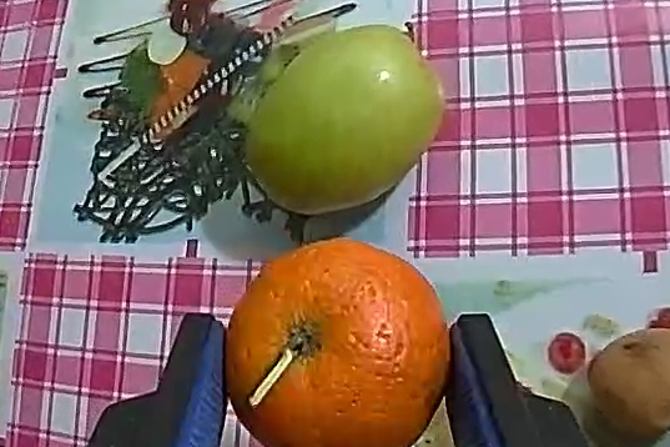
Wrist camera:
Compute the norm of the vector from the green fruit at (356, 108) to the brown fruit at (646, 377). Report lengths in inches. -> 3.5 inches
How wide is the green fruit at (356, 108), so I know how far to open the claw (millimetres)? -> 50 millimetres
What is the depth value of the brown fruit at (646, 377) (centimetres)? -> 14.9 centimetres
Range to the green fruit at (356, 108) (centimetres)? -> 17.4 centimetres
